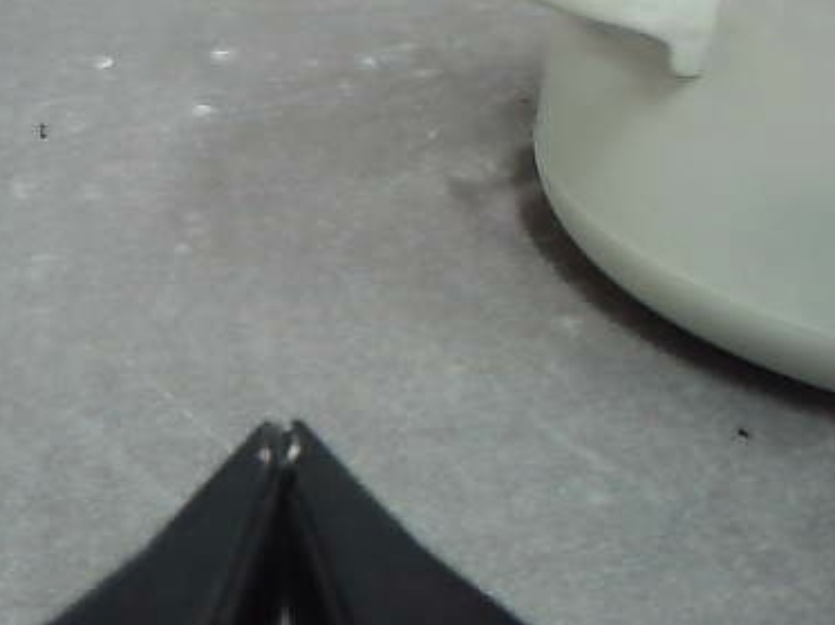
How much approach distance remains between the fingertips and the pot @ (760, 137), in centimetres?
approx. 15.2 cm
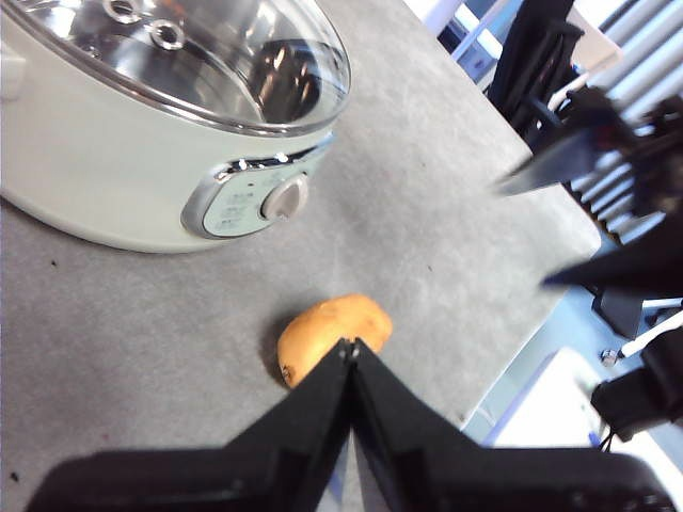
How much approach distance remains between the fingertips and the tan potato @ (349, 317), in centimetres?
approx. 20.4 cm
